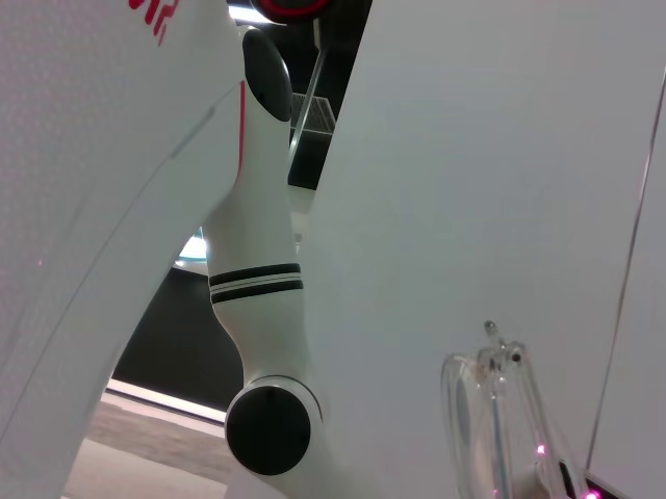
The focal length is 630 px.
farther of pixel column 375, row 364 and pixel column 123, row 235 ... Pixel column 375, row 364.
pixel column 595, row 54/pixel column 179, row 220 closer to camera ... Pixel column 179, row 220.
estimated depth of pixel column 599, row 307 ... 722 millimeters.
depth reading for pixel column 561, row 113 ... 775 millimeters.
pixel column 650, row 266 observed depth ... 719 millimeters.
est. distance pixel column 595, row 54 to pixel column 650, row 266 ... 269 millimeters.
